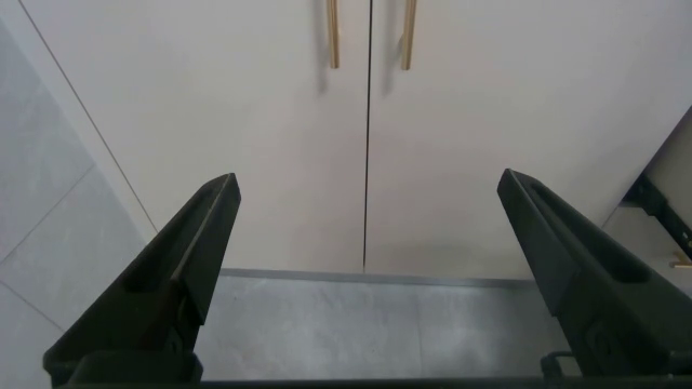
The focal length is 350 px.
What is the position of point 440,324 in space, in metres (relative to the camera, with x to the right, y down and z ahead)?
(0.219, 0.297, 0.816)

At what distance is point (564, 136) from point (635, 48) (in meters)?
0.13

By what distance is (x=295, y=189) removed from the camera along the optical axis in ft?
1.93

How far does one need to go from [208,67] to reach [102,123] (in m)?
0.20

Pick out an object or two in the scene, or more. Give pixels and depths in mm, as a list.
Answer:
- double cabinet doors (488, 141): 505 mm

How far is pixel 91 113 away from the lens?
48.5 centimetres

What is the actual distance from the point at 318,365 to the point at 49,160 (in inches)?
24.27

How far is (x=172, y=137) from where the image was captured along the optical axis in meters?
0.51

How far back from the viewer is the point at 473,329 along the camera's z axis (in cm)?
80.9

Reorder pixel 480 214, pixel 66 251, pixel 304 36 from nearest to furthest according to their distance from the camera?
pixel 304 36 → pixel 66 251 → pixel 480 214

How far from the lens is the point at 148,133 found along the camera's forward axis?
0.51 metres

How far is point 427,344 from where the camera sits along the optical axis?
31.03 inches

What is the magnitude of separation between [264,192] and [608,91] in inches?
20.21

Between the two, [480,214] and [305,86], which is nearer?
[305,86]

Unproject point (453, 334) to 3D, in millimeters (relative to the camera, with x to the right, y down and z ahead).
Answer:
(245, 315, 801)

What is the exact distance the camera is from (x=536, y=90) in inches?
17.52

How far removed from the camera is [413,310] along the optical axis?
2.756ft

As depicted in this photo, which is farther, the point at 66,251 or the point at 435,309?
the point at 435,309
